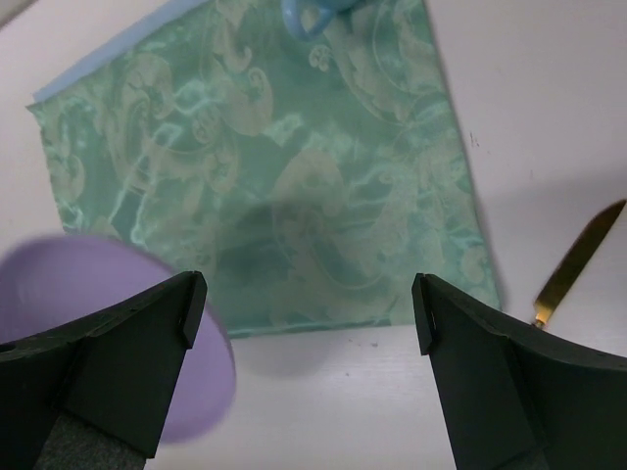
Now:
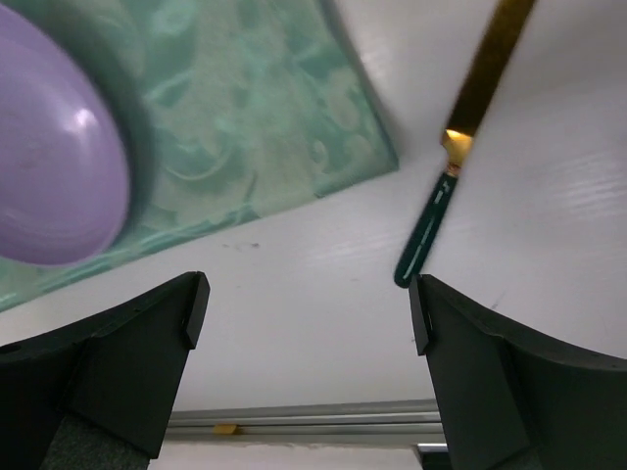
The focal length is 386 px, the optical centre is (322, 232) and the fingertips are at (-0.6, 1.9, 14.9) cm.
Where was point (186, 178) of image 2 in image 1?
[342, 286]
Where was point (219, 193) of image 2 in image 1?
[367, 302]
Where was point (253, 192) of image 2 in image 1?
[393, 307]
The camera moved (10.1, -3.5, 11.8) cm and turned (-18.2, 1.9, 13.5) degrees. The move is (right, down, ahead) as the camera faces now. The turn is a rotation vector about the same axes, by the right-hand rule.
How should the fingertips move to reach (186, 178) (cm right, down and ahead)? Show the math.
Same point in image 1: (342, 286)
Lens distortion: small
Corrected for the turn = (342, 286) rotated by (18.2, -1.9, -13.5) degrees = (327, 159)
Shift in x = 327 - 186 = 141 px
Pixels from centre = 327 - 322 = 5 px
Depth = (focal length * move right - pixels from centre * move ahead) / shift = (386 * 10.1 - 5 * 11.8) / 141 = (3898.6 - 59) / 141 = 3839.6 / 141 = 27.2 cm
Right of the camera = (x - centre x) * depth / focal length = (186 - 322) * 27.2 / 386 = -9.6 cm
Down from the camera = (y - centre y) * depth / focal length = (178 - 232) * 27.2 / 386 = -3.8 cm
Offset = (right, down, depth) - fingertips = (-9.6, -3.8, 27.2) - (-0.6, 1.9, 14.9) = (-9.0, -5.7, 12.3) cm
Between the fingers? no
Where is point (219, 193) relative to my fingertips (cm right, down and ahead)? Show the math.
Same point in image 1: (367, 302)
Lens distortion: small
Corrected for the turn = (367, 302) rotated by (18.2, -1.9, -13.5) degrees = (355, 168)
Shift in x = 355 - 219 = 136 px
Pixels from centre = 355 - 322 = 33 px
Depth = (focal length * move right - pixels from centre * move ahead) / shift = (386 * 10.1 - 33 * 11.8) / 136 = (3898.6 - 389.4) / 136 = 3509.2 / 136 = 25.8 cm
Right of the camera = (x - centre x) * depth / focal length = (219 - 322) * 25.8 / 386 = -6.9 cm
Down from the camera = (y - centre y) * depth / focal length = (193 - 232) * 25.8 / 386 = -2.6 cm
Offset = (right, down, depth) - fingertips = (-6.9, -2.6, 25.8) - (-0.6, 1.9, 14.9) = (-6.3, -4.5, 10.9) cm
Between the fingers? no
